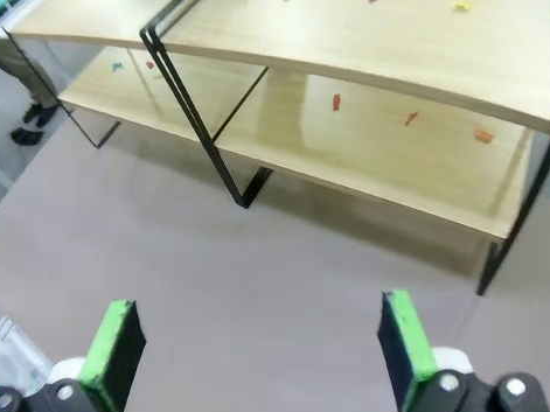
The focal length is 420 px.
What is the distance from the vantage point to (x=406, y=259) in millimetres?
588

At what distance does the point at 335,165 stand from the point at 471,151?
6.62 inches

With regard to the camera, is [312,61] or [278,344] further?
[278,344]

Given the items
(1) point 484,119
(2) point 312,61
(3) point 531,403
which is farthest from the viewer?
(1) point 484,119

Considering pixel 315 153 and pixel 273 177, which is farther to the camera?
pixel 273 177

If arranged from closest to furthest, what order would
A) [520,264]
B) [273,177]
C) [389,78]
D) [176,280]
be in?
1. [389,78]
2. [520,264]
3. [176,280]
4. [273,177]

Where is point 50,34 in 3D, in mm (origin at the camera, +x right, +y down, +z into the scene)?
(-331, -254, 527)

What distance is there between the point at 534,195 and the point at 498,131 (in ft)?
0.589

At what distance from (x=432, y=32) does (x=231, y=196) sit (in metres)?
0.461

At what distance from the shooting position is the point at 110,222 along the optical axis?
0.752m

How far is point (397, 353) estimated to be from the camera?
0.363 feet

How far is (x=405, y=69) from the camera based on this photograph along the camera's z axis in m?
0.316

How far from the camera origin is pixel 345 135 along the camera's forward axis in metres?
0.524

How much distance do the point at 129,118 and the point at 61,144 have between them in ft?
1.273

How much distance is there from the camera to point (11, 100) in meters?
2.678

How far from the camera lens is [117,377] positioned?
0.111m

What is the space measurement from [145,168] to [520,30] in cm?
69.2

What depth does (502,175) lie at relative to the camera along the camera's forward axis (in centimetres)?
44.2

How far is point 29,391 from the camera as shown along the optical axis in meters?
0.735

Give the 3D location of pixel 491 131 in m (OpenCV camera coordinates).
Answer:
(0.273, -0.090, 0.477)

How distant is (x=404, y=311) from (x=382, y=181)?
372 millimetres

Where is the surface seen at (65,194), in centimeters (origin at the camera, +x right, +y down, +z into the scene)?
(-44.5, -2.2, 82.4)

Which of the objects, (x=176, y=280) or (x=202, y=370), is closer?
(x=202, y=370)
